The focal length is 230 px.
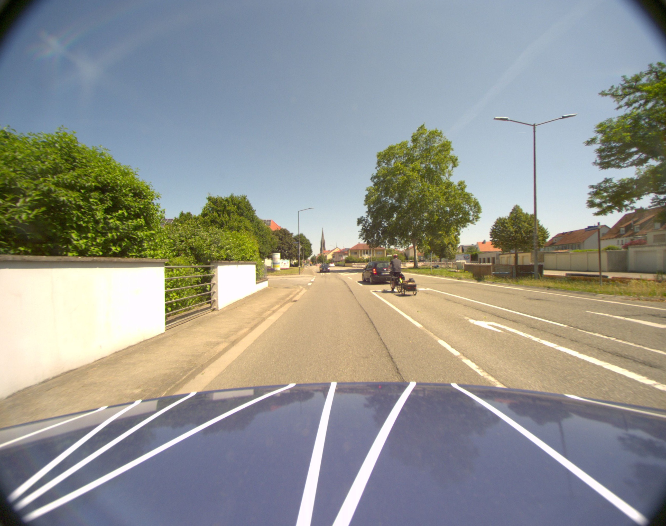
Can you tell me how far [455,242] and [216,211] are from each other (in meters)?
62.0

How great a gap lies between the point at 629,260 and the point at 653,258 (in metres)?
2.29

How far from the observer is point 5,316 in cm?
258

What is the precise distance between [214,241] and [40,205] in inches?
180

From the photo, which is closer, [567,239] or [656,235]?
[656,235]

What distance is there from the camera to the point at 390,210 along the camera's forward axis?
3645 cm

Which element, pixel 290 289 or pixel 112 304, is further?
pixel 290 289

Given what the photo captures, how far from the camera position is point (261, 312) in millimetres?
7767

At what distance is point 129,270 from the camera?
4071mm

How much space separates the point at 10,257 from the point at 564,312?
11854 millimetres

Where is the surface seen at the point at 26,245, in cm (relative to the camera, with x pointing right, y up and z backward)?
(-439, 29, -333)

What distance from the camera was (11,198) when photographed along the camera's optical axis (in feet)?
9.43

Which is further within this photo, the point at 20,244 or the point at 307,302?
the point at 307,302

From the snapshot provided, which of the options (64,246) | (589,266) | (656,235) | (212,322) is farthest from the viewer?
(656,235)

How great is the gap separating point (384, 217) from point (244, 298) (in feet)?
93.5

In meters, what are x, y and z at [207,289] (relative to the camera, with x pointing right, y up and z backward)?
(-3.89, -0.74, -7.17)

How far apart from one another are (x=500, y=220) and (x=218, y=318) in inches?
1432

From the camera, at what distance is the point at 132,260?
457 centimetres

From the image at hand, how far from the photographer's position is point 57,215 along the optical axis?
314 centimetres

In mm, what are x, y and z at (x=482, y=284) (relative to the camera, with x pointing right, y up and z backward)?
(9357, -1181, -14728)

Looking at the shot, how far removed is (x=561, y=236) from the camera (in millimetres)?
70737

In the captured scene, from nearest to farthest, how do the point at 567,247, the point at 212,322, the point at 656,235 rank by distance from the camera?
the point at 212,322
the point at 656,235
the point at 567,247

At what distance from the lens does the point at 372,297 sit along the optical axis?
11087 millimetres
